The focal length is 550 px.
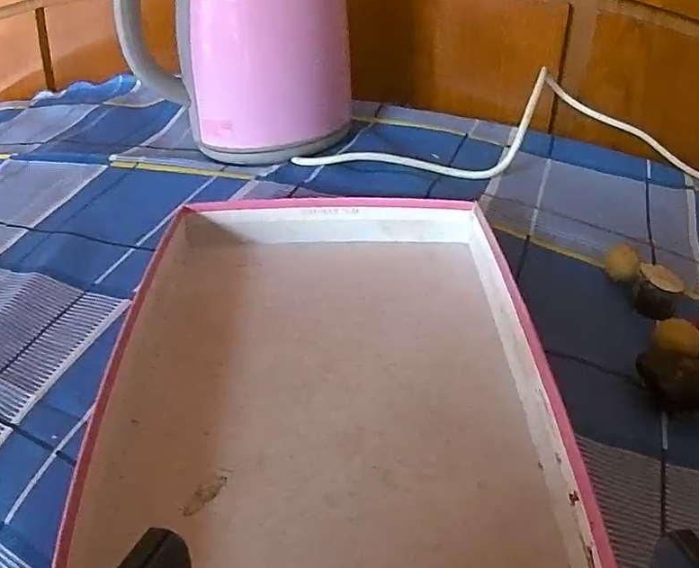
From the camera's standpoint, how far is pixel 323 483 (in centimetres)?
21.4

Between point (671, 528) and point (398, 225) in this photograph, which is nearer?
point (671, 528)

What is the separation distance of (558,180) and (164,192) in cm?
33.2

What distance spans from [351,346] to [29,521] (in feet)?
0.588

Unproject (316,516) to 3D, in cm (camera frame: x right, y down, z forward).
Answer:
(-1.5, 9.0, 20.2)

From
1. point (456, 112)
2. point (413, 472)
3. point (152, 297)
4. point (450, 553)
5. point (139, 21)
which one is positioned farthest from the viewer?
point (456, 112)

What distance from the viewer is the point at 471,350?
27.5cm

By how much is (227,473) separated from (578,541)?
0.144 m

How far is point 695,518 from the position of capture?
19.4cm

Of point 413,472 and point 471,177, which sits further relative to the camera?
point 471,177

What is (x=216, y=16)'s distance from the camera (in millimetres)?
397

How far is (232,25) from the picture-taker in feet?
1.311

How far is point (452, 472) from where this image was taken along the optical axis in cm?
21.7

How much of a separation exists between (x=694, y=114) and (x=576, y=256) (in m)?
0.273

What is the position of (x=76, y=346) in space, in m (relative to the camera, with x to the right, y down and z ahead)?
(-0.158, 0.030, 0.289)

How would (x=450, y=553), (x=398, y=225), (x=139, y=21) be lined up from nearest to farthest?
(x=450, y=553) → (x=398, y=225) → (x=139, y=21)

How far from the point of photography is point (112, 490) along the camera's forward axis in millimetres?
205

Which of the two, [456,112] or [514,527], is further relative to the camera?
[456,112]

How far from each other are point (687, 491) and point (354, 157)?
346mm

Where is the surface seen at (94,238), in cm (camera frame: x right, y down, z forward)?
(-19.5, -4.0, 38.9)

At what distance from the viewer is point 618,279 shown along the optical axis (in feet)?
1.094

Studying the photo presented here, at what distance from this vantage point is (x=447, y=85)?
1.869 ft

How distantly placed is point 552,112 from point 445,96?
0.116 metres
